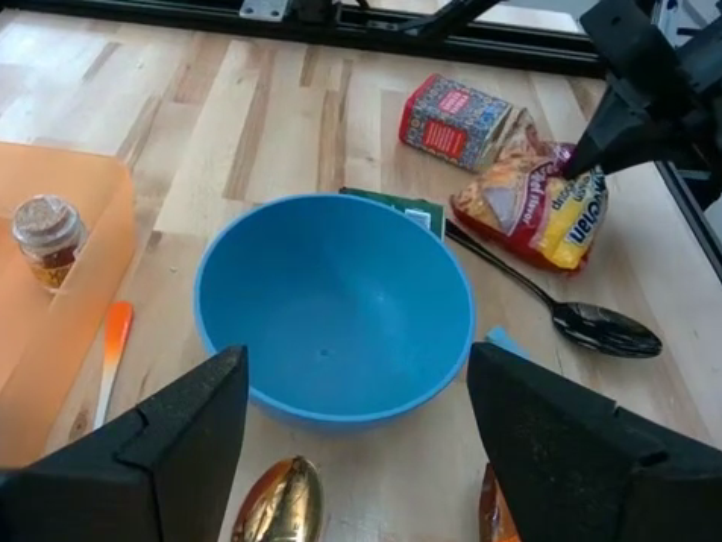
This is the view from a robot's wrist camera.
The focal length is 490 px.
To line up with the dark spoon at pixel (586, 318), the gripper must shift right.
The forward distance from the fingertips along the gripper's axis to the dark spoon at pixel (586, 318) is 20.8cm.
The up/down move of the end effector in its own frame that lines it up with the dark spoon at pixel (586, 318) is 8.4cm down.
